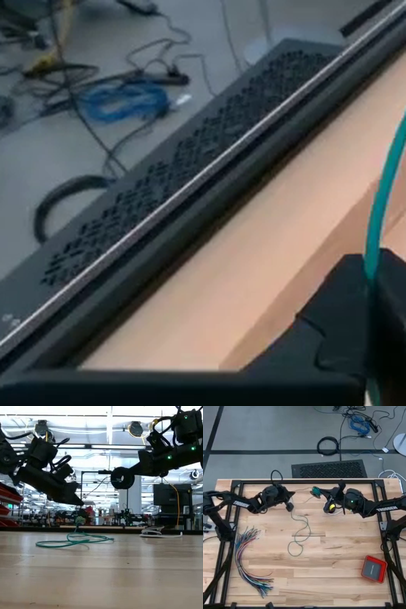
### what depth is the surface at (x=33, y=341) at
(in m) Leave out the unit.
0.23

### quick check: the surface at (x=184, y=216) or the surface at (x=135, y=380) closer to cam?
surface at (x=135, y=380)

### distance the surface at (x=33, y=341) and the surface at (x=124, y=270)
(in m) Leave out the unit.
0.04

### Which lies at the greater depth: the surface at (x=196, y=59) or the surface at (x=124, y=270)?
surface at (x=196, y=59)

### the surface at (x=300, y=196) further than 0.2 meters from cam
Yes

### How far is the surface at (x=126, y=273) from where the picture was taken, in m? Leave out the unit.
0.24

